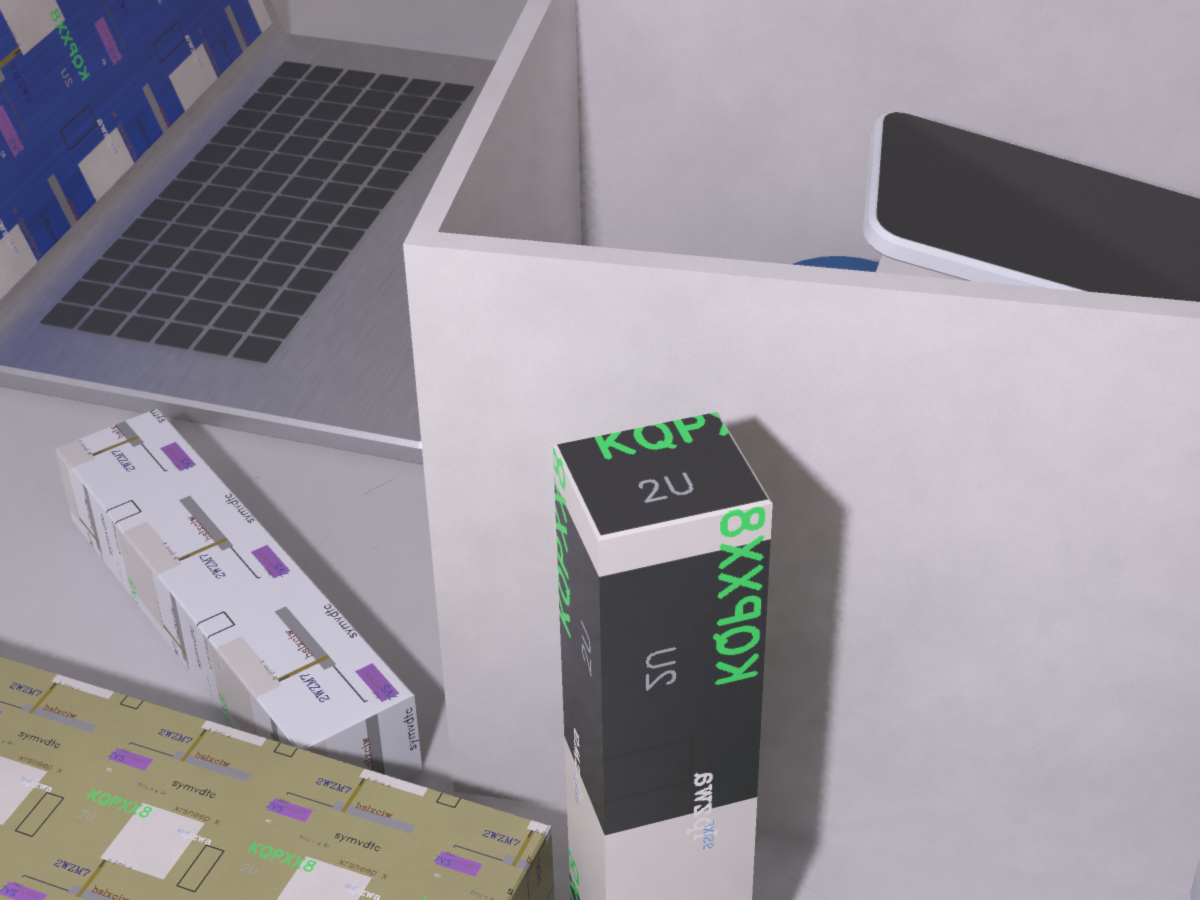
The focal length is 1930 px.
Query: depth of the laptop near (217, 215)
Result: 93.6 cm
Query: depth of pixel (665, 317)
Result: 52.1 cm
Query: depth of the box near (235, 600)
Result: 68.0 cm
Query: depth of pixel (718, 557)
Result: 47.1 cm
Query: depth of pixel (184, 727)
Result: 61.1 cm
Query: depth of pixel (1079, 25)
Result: 65.0 cm
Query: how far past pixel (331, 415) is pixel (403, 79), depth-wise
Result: 23.4 cm
